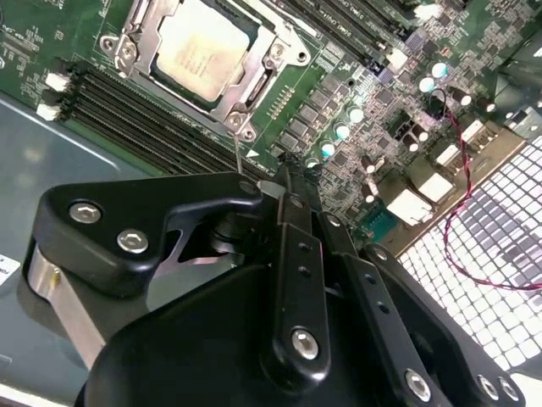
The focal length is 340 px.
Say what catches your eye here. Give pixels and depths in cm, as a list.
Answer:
- cover (254, 80): 18.9 cm
- cpu (198, 47): 17.9 cm

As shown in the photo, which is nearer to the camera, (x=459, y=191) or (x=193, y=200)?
(x=193, y=200)

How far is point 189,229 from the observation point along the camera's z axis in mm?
97

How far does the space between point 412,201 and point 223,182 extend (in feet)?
0.439

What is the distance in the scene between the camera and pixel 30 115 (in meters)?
0.205

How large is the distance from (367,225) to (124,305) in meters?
0.198

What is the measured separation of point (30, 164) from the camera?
0.179 metres

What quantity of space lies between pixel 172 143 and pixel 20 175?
83 millimetres

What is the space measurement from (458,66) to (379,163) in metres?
0.068

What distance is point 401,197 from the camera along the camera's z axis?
0.650ft

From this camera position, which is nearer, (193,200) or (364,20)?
(193,200)

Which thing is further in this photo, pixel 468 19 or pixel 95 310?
pixel 468 19

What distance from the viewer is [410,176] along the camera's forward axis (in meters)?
0.208

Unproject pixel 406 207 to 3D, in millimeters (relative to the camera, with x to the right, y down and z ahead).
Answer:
(82, 3, 201)

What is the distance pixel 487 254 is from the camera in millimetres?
158

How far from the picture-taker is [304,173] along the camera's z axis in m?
0.155

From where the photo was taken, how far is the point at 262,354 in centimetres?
6.3

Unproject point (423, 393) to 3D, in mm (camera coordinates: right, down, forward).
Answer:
(29, 36, 63)
